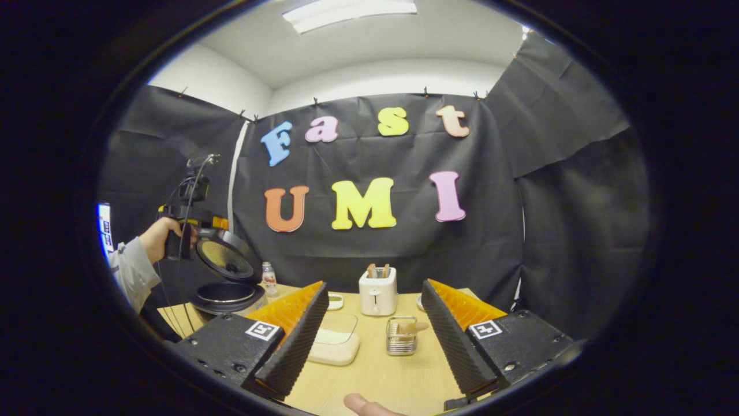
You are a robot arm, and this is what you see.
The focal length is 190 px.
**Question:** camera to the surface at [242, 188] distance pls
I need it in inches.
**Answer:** 40.2 inches

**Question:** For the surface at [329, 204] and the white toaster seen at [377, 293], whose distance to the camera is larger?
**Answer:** the surface at [329, 204]

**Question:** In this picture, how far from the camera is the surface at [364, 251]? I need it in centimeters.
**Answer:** 97.5 centimeters

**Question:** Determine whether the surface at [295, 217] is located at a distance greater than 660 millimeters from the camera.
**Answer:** yes

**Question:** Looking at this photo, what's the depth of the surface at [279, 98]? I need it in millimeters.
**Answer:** 1578 millimeters

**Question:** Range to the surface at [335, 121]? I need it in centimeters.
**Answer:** 110.8 centimeters

